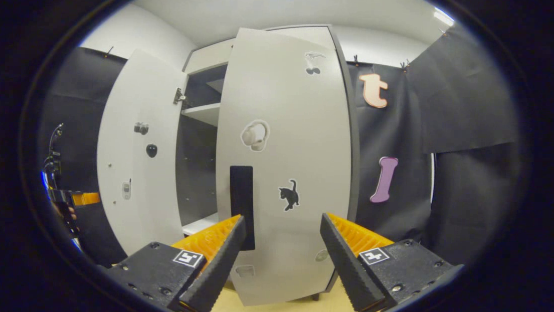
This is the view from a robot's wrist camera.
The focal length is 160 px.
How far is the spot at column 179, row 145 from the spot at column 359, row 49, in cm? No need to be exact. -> 138
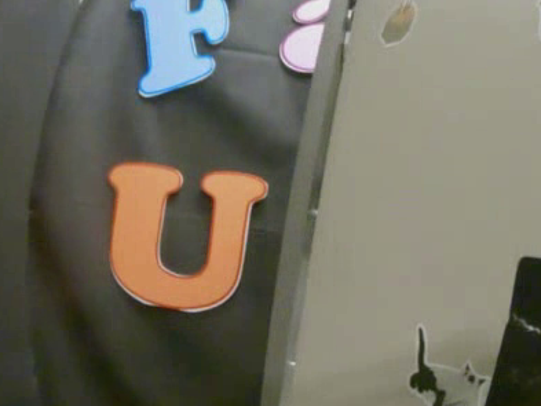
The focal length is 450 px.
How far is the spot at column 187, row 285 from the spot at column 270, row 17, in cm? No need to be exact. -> 65
